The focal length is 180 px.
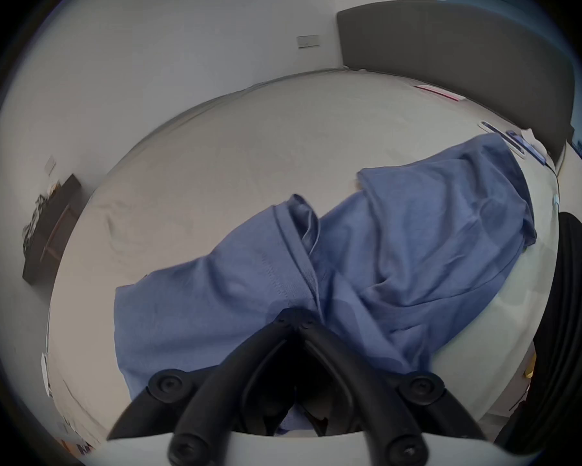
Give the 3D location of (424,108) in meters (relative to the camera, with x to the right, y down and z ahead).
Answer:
(0.334, -0.317, 0.310)

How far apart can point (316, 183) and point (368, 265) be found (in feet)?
0.364

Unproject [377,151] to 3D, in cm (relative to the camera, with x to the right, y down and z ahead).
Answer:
(11.9, -11.3, 22.0)

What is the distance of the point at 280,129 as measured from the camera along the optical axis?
0.321m

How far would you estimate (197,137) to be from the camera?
444 millimetres

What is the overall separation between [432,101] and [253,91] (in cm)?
81.2

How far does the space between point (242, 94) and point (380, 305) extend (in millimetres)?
1100

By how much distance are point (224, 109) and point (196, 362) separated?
2.650 ft

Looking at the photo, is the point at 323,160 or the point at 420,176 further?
the point at 323,160

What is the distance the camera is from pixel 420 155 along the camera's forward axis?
20.0 centimetres

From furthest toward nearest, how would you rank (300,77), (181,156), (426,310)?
(300,77)
(181,156)
(426,310)

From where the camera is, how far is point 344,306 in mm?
116

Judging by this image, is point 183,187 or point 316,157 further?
point 183,187

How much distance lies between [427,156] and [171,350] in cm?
37.9

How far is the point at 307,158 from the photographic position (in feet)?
0.778

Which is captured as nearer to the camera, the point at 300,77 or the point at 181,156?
the point at 181,156

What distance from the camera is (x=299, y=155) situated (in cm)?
24.6

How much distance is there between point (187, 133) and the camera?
0.524 meters

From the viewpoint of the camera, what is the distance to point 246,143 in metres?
0.312

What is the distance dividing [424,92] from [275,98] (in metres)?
0.551

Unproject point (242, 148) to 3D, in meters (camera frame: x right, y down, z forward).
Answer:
(-0.090, -0.154, 0.306)

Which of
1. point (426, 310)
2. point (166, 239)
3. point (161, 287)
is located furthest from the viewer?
point (166, 239)

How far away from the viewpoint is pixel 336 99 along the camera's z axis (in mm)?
399
